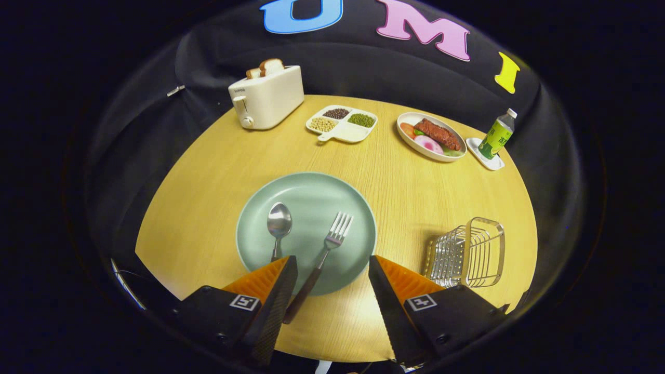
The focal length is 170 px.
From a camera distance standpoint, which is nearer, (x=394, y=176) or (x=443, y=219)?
(x=443, y=219)

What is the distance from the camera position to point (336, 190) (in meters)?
0.273

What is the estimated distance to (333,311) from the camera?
0.179 m

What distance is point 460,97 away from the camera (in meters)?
0.429

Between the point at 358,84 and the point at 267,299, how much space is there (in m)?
0.700

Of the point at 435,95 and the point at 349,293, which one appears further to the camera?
the point at 435,95

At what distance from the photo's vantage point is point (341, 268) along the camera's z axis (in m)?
0.209

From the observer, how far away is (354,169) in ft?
1.041

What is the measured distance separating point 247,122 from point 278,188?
0.262m

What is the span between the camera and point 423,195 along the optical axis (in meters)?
0.286

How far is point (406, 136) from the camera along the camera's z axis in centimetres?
35.1

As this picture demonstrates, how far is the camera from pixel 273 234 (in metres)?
0.231

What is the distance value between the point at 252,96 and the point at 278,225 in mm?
331

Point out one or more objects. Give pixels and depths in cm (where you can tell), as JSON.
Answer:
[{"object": "metal fork", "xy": [332, 239], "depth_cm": 23.4}, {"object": "pale green plate", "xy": [312, 192], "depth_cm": 27.4}, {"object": "wire cutlery holder", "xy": [470, 253]}, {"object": "cream toaster", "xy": [267, 96], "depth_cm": 31.3}, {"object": "green bottle", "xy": [497, 136]}, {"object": "metal spoon", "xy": [279, 222], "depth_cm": 24.1}]

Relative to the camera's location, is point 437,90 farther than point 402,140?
Yes

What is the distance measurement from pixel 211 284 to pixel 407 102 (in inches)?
32.80

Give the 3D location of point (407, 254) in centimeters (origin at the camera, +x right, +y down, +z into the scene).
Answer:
(10.6, 10.4, 22.7)

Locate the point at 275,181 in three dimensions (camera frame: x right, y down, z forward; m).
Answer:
(-0.098, -0.024, 0.259)
